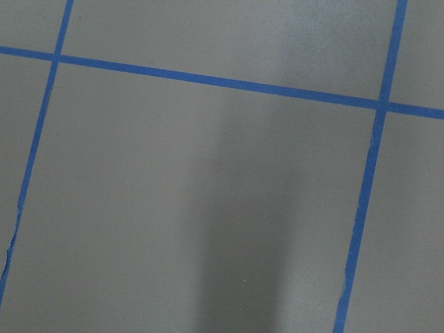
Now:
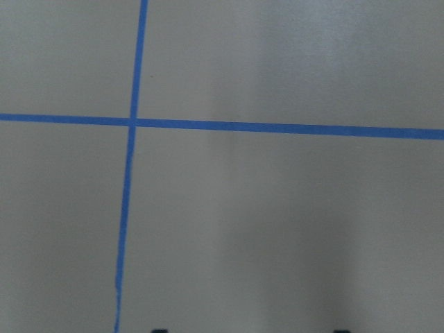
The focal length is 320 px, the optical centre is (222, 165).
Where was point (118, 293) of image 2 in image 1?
[19, 213]
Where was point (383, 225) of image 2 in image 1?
[255, 174]
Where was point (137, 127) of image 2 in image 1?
[59, 63]
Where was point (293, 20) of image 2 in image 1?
out of view
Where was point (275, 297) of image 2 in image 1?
[156, 229]
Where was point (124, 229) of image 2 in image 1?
[33, 155]
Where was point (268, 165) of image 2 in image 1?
[168, 111]
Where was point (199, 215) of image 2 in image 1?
[102, 149]
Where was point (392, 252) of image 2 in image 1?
[258, 198]
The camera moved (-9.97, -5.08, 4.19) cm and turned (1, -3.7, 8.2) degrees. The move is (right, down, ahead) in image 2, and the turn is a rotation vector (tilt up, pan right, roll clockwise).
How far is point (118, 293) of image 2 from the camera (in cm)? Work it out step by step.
Same point in image 1: (19, 213)
Lens distortion: small
Corrected for the turn = (19, 213) rotated by (-1, 3.7, -8.2) degrees = (55, 243)
Shift in x = 55 - 118 = -63 px
Pixels from centre = 55 - 222 = -167 px
Depth = (focal length · move right - pixels from centre · move ahead) / shift = (320 · (-9.97) - (-167) · 4.19) / (-63) = (-3190.4 - (-699.73)) / (-63) = -2490.67 / (-63) = 39.5 cm
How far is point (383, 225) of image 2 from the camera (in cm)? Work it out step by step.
Same point in image 1: (255, 174)
Lens distortion: small
Corrected for the turn = (255, 174) rotated by (-1, 3.7, -8.2) degrees = (277, 173)
Shift in x = 277 - 383 = -106 px
Pixels from centre = 277 - 222 = 55 px
Depth = (focal length · move right - pixels from centre · move ahead) / shift = (320 · (-9.97) - 55 · 4.19) / (-106) = (-3190.4 - 230.45) / (-106) = -3420.85 / (-106) = 32.3 cm
